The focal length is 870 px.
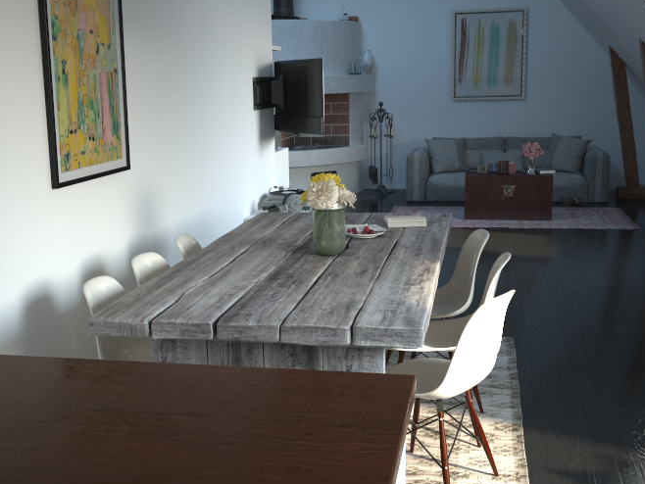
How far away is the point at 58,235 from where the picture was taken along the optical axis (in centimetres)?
377

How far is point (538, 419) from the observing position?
159 inches

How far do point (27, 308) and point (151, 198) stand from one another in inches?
56.8

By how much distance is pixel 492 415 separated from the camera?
13.3ft

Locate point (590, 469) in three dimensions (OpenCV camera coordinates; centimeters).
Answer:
(107, 91, 352)

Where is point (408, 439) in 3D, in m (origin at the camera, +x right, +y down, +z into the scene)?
(0.37, 0.86, 3.81)

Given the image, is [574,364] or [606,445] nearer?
[606,445]

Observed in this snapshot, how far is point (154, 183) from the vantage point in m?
4.89

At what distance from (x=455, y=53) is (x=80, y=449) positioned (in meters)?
11.0

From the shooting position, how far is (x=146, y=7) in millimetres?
4730

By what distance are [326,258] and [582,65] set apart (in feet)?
29.0

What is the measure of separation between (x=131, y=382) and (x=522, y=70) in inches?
419

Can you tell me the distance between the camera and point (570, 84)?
11.7 m

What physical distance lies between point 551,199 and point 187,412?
8205 millimetres

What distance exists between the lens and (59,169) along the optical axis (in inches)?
146

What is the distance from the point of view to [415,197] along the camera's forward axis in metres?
11.0

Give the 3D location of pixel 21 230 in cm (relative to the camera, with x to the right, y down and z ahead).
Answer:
(-122, -5, 346)

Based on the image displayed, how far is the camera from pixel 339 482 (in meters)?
1.41

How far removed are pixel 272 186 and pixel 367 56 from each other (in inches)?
189

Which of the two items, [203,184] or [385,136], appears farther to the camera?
[385,136]

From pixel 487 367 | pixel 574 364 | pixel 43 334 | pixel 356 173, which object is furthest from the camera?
pixel 356 173

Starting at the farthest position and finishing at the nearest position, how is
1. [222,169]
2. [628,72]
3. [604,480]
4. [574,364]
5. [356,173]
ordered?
[356,173], [628,72], [222,169], [574,364], [604,480]

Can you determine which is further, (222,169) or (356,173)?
(356,173)
